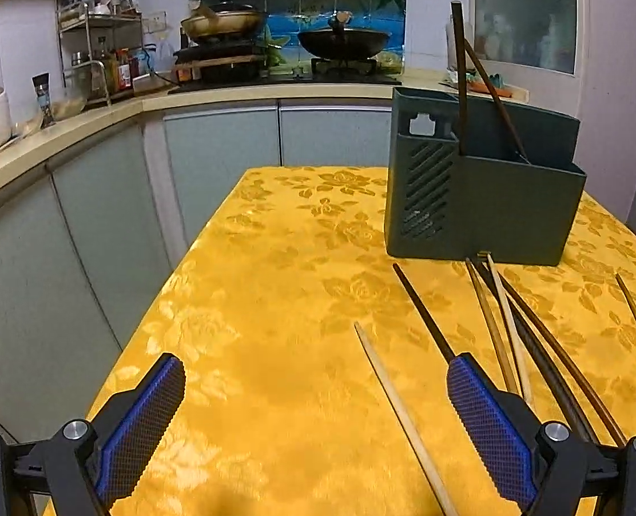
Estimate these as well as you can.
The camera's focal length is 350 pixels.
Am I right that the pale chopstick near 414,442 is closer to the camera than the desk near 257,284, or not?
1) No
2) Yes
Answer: 2
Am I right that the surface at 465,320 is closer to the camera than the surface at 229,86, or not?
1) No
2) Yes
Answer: 2
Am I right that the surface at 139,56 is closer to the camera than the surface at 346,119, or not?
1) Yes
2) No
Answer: 2
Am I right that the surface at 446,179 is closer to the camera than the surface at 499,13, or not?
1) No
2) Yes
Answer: 2
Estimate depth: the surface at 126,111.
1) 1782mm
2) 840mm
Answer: 2
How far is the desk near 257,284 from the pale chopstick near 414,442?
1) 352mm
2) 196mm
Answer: 2
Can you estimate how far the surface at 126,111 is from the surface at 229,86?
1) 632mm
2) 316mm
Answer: 2
